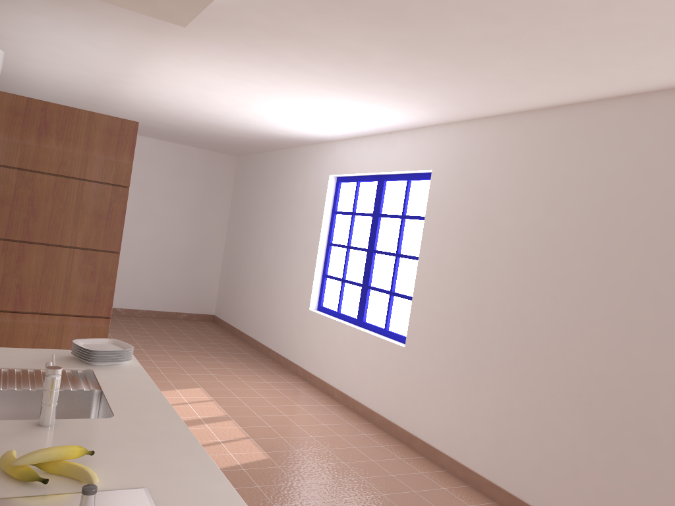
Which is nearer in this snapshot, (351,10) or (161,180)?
(351,10)

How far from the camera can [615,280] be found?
3.15 metres

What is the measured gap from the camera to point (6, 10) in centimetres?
337

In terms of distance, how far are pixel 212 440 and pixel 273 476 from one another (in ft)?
2.09

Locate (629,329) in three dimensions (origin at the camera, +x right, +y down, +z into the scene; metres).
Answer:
(1.52, 0.40, 3.05)

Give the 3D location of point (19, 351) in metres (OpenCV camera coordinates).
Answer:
(-1.36, 0.42, 2.49)

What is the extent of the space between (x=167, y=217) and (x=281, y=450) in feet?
16.8

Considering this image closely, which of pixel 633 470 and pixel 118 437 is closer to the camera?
pixel 118 437

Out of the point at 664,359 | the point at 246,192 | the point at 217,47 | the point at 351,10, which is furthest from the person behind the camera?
the point at 246,192

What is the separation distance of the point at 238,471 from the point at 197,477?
2.14 metres

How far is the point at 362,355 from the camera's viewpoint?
5.18 m

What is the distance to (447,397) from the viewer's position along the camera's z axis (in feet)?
13.7

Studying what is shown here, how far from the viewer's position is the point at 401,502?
345cm

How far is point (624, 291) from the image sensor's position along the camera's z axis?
10.2ft

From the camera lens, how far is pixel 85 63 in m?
4.36

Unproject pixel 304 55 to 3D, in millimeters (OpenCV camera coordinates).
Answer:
(-188, -1139, 3360)

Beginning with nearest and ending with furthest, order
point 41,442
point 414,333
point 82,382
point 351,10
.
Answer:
point 41,442
point 82,382
point 351,10
point 414,333

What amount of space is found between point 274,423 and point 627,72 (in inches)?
132

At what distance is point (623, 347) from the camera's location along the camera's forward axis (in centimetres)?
306

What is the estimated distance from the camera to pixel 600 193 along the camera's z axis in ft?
10.8

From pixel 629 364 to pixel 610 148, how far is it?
3.89 ft

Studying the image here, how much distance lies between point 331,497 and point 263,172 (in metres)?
5.13

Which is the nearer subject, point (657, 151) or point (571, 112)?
point (657, 151)
